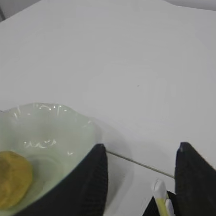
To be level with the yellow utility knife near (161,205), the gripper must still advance 3 in.
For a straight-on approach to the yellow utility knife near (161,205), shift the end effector 1 in right and 4 in down.
